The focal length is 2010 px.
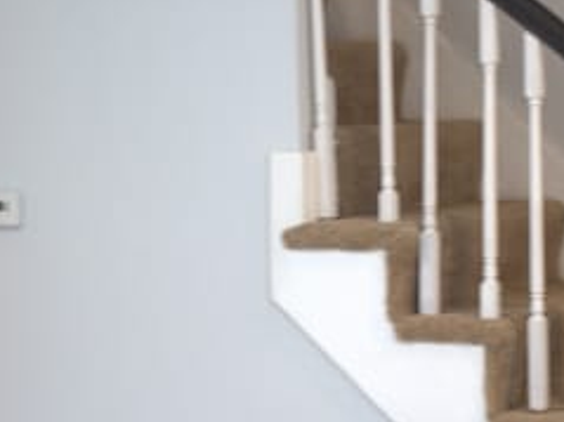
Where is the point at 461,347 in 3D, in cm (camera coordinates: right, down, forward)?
(38, 29, 419)

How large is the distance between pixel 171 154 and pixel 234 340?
0.45 metres

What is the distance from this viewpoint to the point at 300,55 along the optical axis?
4.39 metres

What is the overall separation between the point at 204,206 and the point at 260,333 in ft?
1.03

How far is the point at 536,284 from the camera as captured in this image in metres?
4.09

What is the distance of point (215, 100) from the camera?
176 inches

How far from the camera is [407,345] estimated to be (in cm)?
425

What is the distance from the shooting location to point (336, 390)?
4.37m

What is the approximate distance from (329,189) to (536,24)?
618 mm

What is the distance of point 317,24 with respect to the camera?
4.35 m

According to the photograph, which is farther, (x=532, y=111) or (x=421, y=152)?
(x=421, y=152)

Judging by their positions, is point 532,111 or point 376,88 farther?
point 376,88

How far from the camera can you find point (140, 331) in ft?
15.1

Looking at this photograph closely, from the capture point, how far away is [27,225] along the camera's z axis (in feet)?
15.5

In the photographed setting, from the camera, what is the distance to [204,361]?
178 inches

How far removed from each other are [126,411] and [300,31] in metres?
0.97

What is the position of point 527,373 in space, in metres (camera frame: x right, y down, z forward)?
(0.53, 0.35, 4.28)

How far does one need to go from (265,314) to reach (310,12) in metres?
0.67

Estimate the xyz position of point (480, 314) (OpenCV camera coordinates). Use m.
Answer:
(0.41, 0.22, 4.19)

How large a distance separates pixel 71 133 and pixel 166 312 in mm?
475
